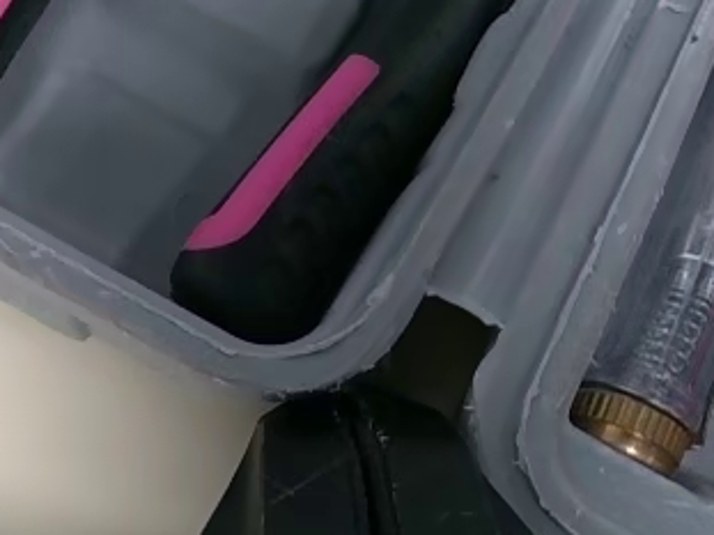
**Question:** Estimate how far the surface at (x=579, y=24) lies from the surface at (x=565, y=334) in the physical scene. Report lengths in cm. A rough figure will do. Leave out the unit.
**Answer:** 3

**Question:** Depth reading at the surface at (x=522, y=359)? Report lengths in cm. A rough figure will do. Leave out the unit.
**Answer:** 8

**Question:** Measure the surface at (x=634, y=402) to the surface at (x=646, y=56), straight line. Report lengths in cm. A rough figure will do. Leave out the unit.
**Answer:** 4

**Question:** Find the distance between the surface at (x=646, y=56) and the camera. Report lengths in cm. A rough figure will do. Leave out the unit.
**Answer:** 10

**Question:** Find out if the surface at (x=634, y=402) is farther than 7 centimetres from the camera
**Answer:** Yes

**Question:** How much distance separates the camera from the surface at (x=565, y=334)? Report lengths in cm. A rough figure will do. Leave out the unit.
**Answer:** 8

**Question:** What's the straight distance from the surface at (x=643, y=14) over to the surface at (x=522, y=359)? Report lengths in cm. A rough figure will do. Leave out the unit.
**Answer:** 4

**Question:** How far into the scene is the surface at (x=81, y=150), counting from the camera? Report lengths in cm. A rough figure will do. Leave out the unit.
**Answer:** 10

